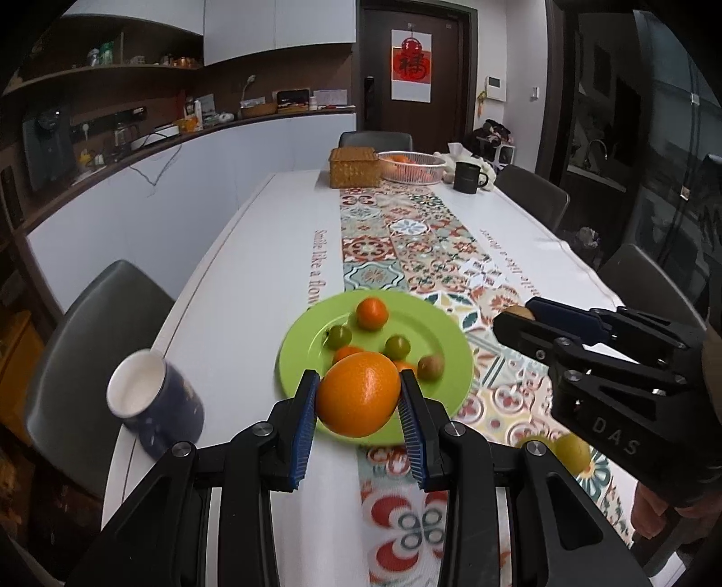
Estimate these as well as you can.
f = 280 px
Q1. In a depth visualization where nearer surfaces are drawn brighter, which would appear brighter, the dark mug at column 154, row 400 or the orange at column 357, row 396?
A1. the orange

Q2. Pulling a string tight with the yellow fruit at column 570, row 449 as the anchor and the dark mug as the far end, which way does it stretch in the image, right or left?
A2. left

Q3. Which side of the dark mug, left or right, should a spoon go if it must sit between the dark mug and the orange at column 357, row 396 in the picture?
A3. right

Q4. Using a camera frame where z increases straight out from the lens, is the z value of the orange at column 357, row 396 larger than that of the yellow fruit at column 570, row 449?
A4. no

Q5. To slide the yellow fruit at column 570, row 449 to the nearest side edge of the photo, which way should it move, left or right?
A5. right

